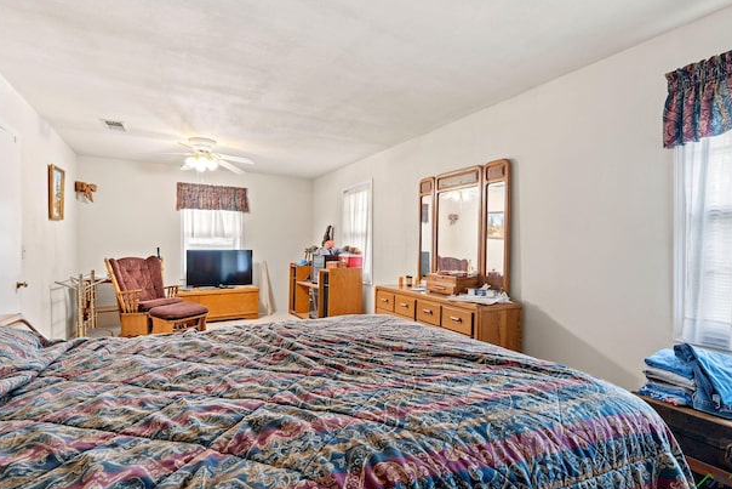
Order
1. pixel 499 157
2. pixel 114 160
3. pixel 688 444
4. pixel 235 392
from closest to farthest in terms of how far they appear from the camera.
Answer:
pixel 235 392
pixel 688 444
pixel 499 157
pixel 114 160

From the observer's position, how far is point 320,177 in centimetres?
706

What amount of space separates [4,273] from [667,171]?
454 cm

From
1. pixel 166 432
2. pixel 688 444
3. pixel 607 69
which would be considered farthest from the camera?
pixel 607 69

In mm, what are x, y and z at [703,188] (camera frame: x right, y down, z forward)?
(1808, -298, 1976)

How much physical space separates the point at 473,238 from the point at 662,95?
5.70 feet

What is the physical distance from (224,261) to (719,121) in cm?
611

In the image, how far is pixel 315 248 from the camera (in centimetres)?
664

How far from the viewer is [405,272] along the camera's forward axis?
4554 mm

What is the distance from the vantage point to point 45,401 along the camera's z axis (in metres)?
1.18

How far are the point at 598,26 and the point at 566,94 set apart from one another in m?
0.64

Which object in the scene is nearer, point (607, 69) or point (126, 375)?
point (126, 375)

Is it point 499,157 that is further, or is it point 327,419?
point 499,157

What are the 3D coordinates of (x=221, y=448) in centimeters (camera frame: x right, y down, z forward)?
(-35, 50, 93)

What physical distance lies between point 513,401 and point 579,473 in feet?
0.81

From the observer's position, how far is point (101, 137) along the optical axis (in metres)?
4.64

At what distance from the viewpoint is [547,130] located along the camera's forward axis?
287 centimetres

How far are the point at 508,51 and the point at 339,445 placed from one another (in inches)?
98.3

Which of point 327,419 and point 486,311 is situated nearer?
point 327,419

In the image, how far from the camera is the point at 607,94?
246 cm

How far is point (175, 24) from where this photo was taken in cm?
221

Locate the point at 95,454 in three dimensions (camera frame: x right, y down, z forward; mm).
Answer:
(-617, 479, 870)

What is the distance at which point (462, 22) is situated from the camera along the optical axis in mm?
2125
